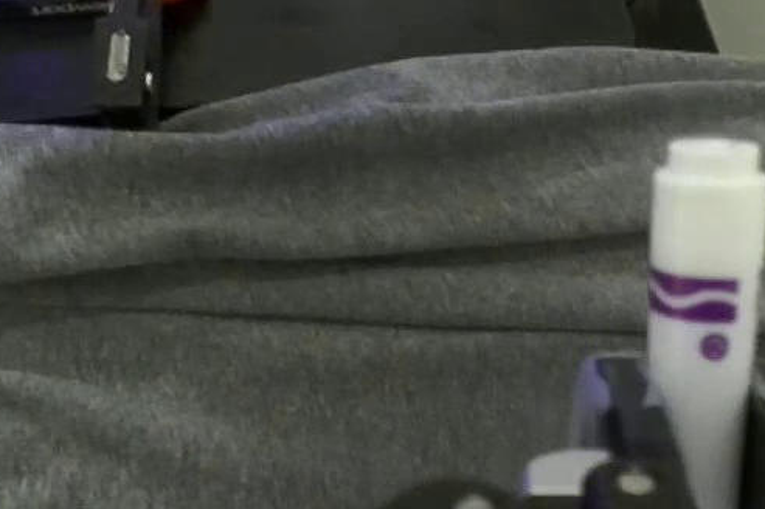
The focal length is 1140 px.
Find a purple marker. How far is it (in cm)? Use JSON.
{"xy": [708, 204], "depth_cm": 15.0}
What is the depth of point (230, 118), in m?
0.38
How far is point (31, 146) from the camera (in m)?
0.34
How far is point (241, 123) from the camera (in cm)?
38.3
